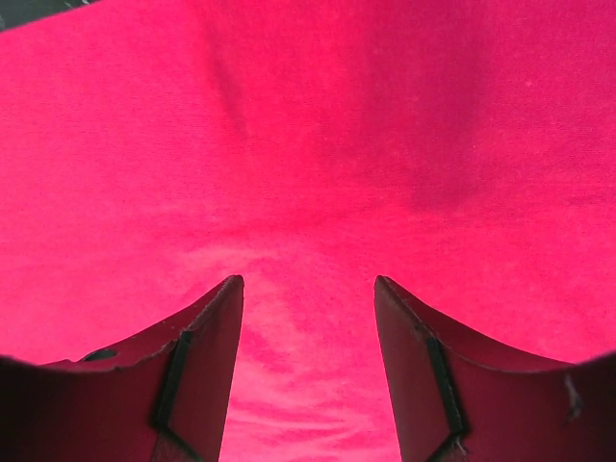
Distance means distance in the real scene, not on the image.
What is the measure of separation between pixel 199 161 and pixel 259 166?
2.9cm

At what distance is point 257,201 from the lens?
0.185 meters

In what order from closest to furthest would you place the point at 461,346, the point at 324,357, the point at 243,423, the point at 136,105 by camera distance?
1. the point at 461,346
2. the point at 136,105
3. the point at 324,357
4. the point at 243,423

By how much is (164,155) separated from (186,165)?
1.1 centimetres

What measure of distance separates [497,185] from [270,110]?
0.343 feet

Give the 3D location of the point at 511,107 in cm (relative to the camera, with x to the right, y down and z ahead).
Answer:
(8.0, -5.1, 15.0)

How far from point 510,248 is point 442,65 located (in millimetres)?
90

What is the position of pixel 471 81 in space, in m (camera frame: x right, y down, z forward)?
(0.063, -0.061, 0.148)

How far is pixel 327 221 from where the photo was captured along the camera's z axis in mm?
185

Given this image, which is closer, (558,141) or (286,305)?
(558,141)

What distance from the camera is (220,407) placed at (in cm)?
11.3

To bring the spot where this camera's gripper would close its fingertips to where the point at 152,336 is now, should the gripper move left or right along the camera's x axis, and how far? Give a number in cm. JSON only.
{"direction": "left", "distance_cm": 3.5}

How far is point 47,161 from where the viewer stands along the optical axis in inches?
7.47

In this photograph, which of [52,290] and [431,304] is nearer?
[431,304]

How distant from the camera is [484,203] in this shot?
17.0 centimetres

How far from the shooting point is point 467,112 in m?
0.153

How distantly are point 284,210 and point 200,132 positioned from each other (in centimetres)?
5.3

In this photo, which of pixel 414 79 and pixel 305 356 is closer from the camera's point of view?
pixel 414 79

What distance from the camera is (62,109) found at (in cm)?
17.6

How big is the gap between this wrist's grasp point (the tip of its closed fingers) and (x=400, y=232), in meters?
0.059

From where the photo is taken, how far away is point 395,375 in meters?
0.114

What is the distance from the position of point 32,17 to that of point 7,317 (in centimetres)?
19.1

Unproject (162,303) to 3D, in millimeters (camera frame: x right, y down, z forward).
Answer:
(-89, 41, 224)

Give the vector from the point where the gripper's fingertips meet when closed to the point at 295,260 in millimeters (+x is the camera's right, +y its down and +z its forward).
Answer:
(-7, -6, 48)

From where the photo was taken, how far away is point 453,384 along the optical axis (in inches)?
2.68

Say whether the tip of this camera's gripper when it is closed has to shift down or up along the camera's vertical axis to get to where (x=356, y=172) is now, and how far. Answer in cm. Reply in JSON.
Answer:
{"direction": "up", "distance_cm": 4.8}

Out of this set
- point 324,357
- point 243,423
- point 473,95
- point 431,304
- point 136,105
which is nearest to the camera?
point 473,95
